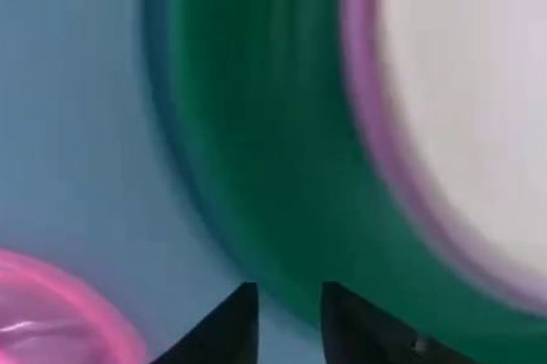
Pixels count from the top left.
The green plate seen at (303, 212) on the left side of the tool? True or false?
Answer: False
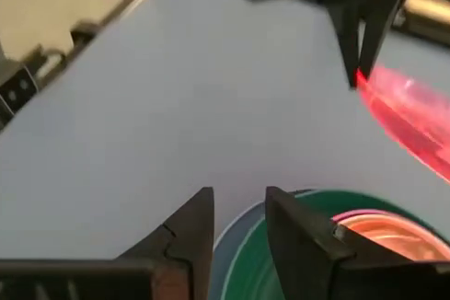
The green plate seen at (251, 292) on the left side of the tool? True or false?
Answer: False
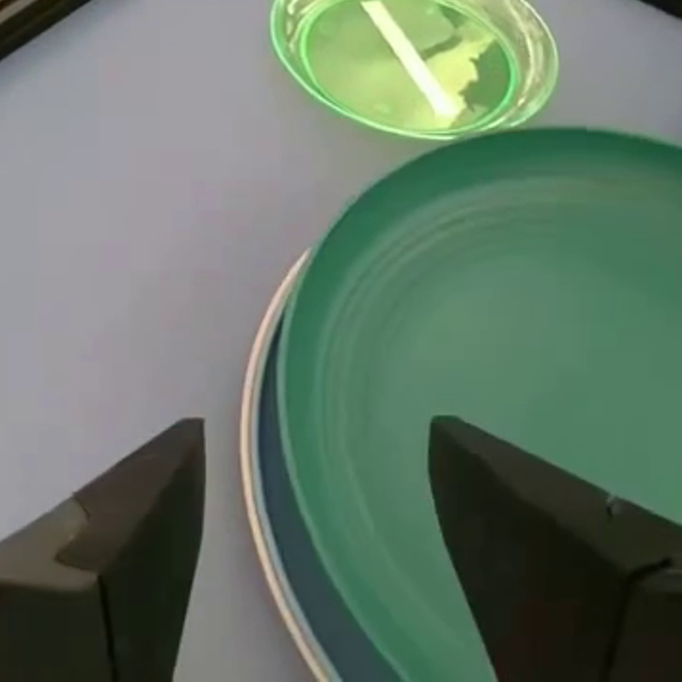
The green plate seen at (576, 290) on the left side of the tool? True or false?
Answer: False
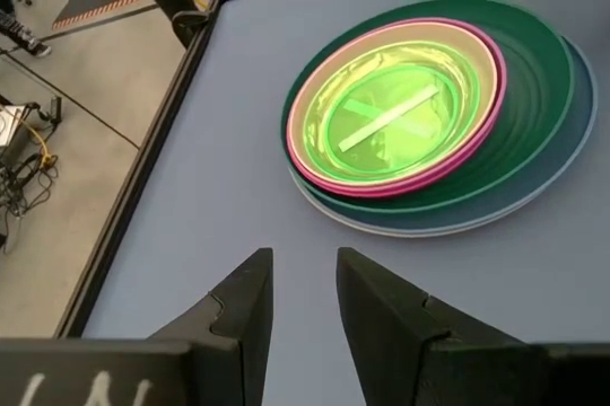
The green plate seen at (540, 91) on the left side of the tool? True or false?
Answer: False
